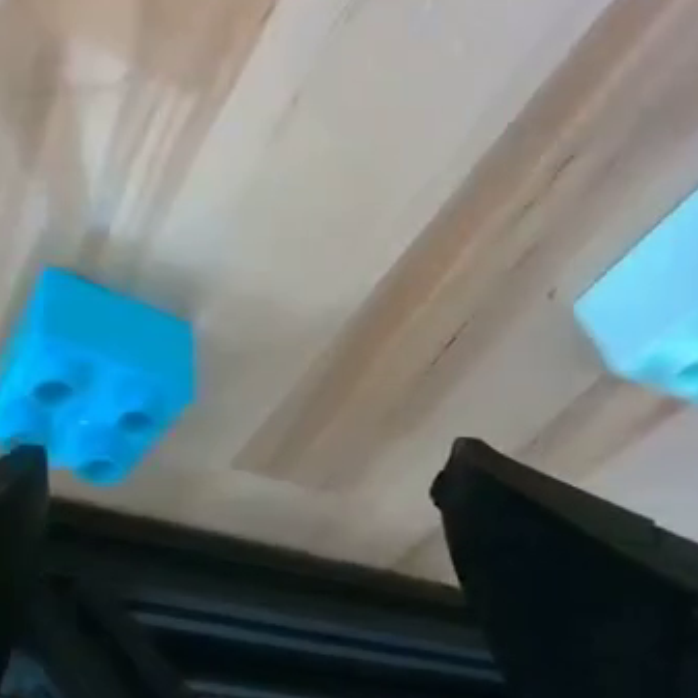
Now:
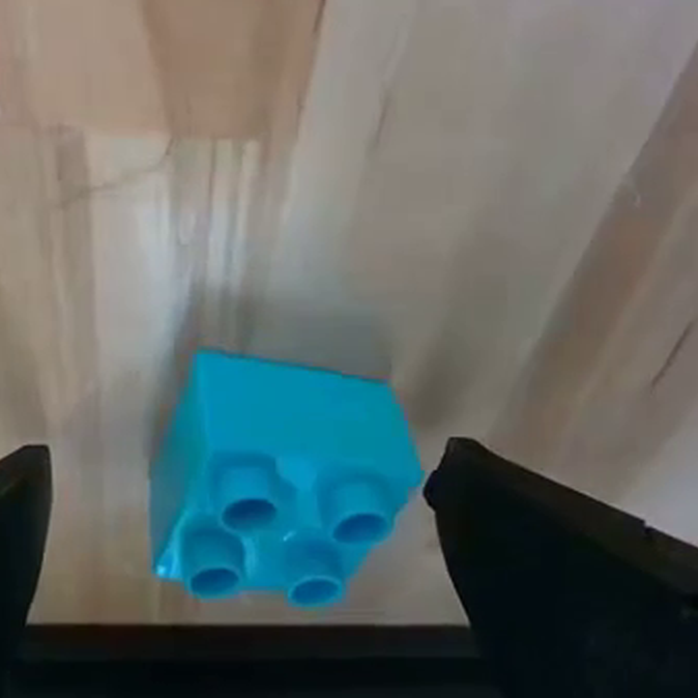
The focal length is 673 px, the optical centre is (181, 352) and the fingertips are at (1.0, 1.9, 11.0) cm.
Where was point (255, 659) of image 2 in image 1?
[64, 527]
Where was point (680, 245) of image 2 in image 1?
[459, 277]
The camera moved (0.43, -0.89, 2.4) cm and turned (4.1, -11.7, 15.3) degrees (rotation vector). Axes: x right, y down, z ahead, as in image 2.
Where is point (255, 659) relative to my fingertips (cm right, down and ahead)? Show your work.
In image 1: (64, 527)
Lens distortion: small
With the camera's turn undone = (64, 527) rotated by (-4.1, 11.7, -15.3) degrees = (257, 584)
Parallax in y = 584 − 659 = -75 px
Pixels from centre = 584 − 352 = 232 px
Depth = (focal length × move down − pixels from centre × move ahead) ÷ parallax = (673 × (-0.89) − 232 × 2.4) ÷ (-75) = (-598.97 − 556.8) ÷ (-75) = -1155.77 ÷ (-75) = 15.4 cm
Right of the camera = (x − centre x) × depth ÷ focal length = (255 − 181) × 15.4 ÷ 673 = 1.7 cm
Down from the camera = (y − centre y) × depth ÷ focal length = (659 − 352) × 15.4 ÷ 673 = 7.0 cm
Offset = (right, down, depth) − fingertips = (1.7, 7.0, 15.4) − (1.0, 1.9, 11.0) = (0.7, 5.1, 4.4) cm
Would closing now pinch that exact spot? no
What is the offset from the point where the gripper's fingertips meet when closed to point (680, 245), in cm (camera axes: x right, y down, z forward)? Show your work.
In image 1: (459, 277)
Lens distortion: small
With the camera's turn undone = (459, 277) rotated by (-4.1, 11.7, -15.3) degrees = (604, 222)
Parallax in x = 604 − 680 = -76 px
Pixels from centre = 604 − 181 = 423 px
Depth = (focal length × move right − pixels from centre × move ahead) ÷ parallax = (673 × 0.43 − 423 × 2.4) ÷ (-76) = (289.39 − 1015.2) ÷ (-76) = -725.81 ÷ (-76) = 9.6 cm
Right of the camera = (x − centre x) × depth ÷ focal length = (680 − 181) × 9.6 ÷ 673 = 7.1 cm
Down from the camera = (y − centre y) × depth ÷ focal length = (245 − 352) × 9.6 ÷ 673 = -1.5 cm
Offset = (right, down, depth) − fingertips = (7.1, -1.5, 9.6) − (1.0, 1.9, 11.0) = (6.1, -3.4, -1.4) cm
Would closing now pinch that exact spot? no
